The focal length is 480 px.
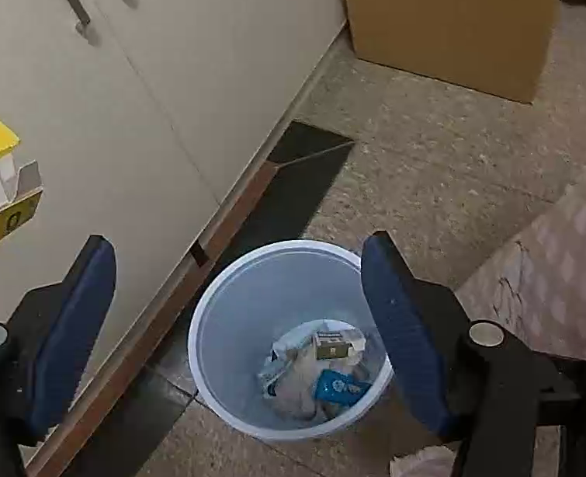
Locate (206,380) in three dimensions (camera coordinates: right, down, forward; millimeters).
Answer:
(-98, 173, 552)

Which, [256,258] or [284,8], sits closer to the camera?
[256,258]

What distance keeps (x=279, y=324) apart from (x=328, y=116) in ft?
1.557

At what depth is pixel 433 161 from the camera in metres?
0.902

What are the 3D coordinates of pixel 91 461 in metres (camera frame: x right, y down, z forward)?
(-0.346, 0.434, 0.766)

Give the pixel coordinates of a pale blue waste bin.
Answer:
(229, 387)

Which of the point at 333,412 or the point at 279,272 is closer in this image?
the point at 279,272

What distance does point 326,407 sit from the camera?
27.91 inches

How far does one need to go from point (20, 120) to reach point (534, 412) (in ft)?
1.711

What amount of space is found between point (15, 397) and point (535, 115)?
1.028m

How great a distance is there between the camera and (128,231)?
2.227 ft

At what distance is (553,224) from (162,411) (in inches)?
28.90

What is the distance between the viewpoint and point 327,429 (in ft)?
1.617

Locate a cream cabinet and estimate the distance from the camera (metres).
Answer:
[81, 45], 0.469 metres

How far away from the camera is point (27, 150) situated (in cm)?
46.8

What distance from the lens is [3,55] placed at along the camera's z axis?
1.282 feet

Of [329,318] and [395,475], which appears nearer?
[395,475]

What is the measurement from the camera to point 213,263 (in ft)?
2.970

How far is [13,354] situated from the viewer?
0.242 ft
